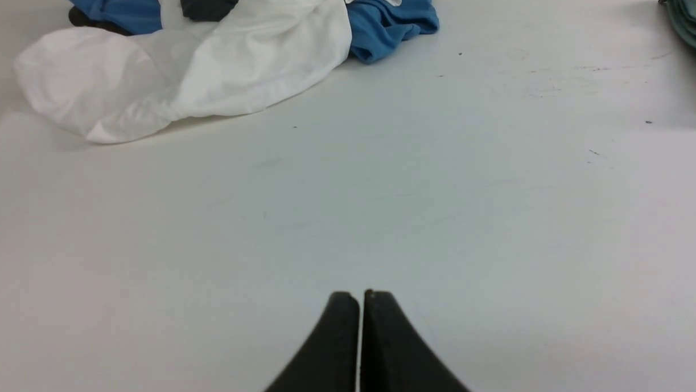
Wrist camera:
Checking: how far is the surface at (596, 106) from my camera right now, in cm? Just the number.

38.8

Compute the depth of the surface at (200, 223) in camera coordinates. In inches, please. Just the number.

12.9

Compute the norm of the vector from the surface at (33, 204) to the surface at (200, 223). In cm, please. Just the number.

11.9

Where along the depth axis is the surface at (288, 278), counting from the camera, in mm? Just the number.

289

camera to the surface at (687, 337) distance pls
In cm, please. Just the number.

24.2

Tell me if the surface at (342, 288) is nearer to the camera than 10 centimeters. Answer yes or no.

No

